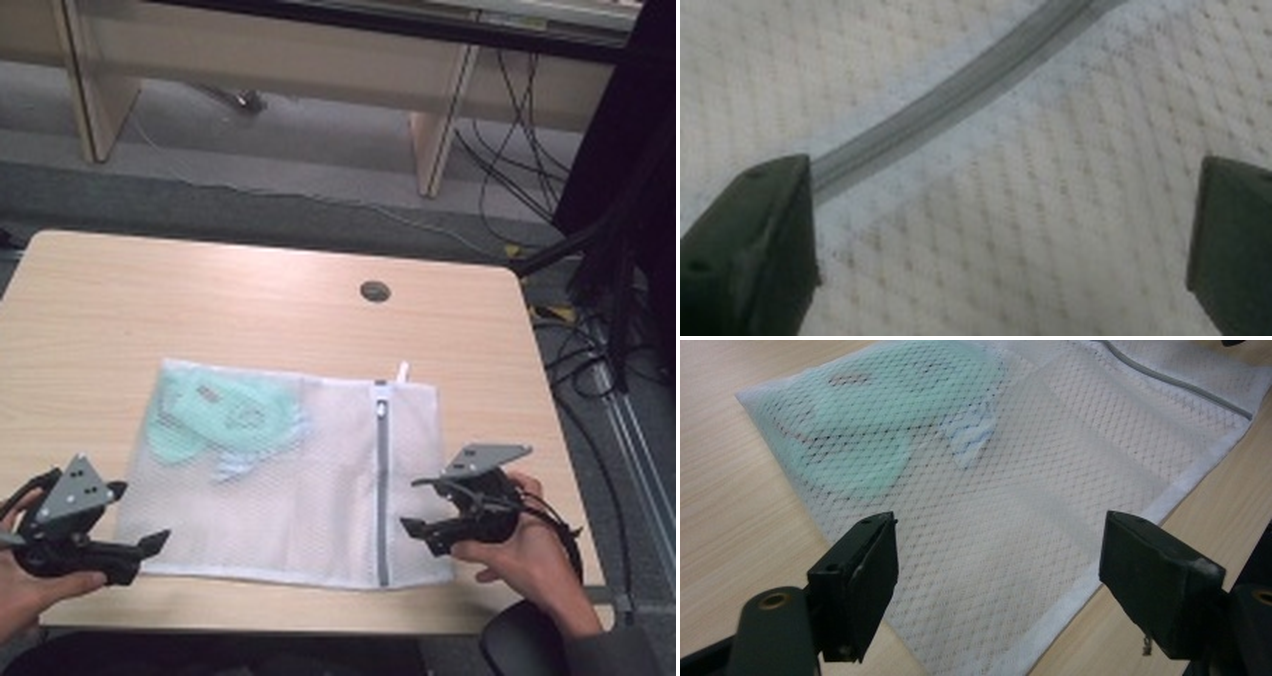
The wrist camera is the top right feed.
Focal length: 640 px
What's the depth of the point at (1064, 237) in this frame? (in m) Approx. 0.144 m.
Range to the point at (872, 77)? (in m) Approx. 0.156 m.
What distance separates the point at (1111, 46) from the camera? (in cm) Approx. 15.9 cm.
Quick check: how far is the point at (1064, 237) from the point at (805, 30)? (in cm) Approx. 8.2 cm.
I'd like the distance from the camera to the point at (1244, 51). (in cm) Approx. 16.3 cm.
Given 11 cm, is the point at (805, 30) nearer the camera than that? No.
